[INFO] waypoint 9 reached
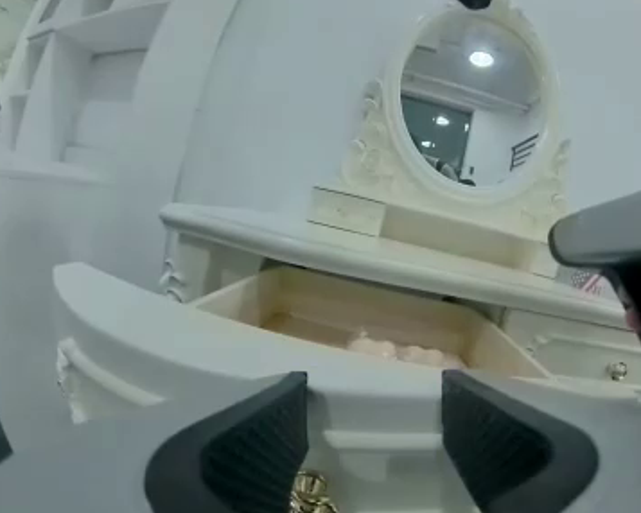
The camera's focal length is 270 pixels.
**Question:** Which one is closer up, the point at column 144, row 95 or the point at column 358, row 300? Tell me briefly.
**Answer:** The point at column 358, row 300, it seems.

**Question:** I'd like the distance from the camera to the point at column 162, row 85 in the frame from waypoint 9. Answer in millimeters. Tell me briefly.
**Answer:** Somewhere near 626mm.

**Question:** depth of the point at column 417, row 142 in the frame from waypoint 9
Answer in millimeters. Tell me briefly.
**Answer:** 671mm, roughly.

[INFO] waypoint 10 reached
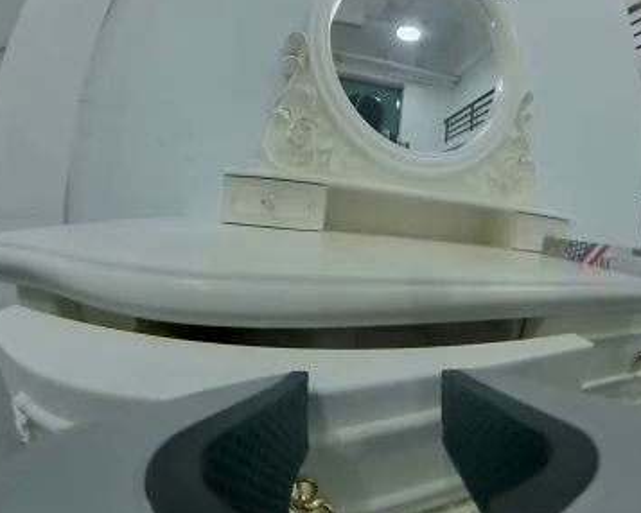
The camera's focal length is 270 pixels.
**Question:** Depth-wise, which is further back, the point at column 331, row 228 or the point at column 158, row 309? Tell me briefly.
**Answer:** I'd go with the point at column 331, row 228.

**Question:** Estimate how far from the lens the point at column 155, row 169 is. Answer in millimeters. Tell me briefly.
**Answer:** Looks like 557mm.

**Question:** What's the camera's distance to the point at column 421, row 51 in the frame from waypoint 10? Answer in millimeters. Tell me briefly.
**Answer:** It's about 526mm away.

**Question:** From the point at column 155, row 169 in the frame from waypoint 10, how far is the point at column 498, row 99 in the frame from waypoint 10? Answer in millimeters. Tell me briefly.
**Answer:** I'd say 833mm.

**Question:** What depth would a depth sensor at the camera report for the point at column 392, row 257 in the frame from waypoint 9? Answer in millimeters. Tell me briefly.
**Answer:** 304mm, roughly.

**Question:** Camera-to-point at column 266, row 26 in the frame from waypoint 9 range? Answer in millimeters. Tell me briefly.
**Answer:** That's 710mm.

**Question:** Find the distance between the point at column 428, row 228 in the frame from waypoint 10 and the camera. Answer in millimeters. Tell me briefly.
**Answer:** Around 527mm.

